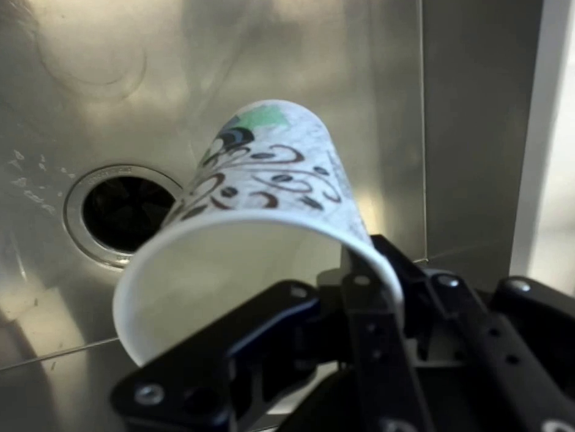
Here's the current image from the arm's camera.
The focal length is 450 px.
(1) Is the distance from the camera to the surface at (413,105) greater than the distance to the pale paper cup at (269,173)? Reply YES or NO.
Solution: YES.
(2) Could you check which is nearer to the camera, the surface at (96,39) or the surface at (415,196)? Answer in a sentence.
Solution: Checking the surface at (96,39) against the surface at (415,196), the one with less depth is the surface at (96,39).
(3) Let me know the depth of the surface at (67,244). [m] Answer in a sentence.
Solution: The surface at (67,244) has a depth from the camera of 0.422 m.
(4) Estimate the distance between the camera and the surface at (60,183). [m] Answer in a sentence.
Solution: Relative to the camera, the surface at (60,183) sits at a depth of 0.386 m.
